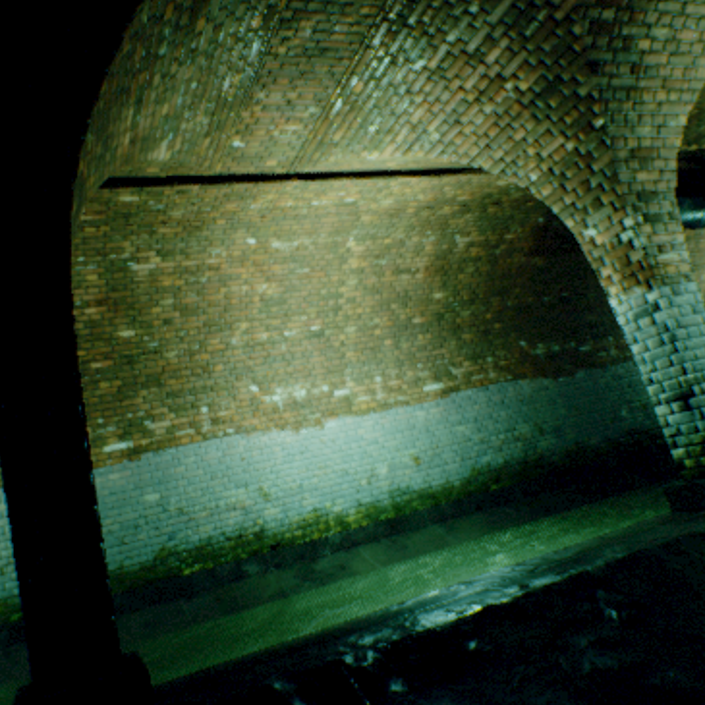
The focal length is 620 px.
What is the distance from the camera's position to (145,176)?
625cm

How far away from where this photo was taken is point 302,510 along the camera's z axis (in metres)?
8.70

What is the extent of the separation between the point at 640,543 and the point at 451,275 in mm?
6341

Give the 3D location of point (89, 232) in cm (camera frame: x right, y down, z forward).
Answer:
(-306, -139, 692)

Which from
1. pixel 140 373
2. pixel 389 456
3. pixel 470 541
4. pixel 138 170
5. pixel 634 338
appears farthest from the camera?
pixel 389 456

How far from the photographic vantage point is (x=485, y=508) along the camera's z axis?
9.77 m

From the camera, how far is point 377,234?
905 centimetres

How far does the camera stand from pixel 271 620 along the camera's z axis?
6690mm

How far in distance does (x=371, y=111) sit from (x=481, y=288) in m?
5.16

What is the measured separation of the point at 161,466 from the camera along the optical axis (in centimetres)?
804

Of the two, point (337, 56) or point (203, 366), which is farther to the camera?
point (203, 366)

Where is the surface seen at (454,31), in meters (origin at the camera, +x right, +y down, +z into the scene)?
(0.81, -2.62, 5.20)

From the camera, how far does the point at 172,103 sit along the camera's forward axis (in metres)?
4.83

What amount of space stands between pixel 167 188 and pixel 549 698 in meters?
5.57

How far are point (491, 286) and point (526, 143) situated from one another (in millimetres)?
5068

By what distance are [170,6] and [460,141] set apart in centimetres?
324

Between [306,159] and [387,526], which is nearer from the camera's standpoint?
[306,159]

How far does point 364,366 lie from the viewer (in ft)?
31.9

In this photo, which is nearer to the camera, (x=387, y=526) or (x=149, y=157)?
(x=149, y=157)

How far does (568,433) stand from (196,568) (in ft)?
22.2

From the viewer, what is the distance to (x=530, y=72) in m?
5.33

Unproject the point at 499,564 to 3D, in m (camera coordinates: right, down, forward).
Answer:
(1.72, 2.55, 7.58)

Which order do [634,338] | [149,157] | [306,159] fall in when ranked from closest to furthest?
[149,157] → [634,338] → [306,159]
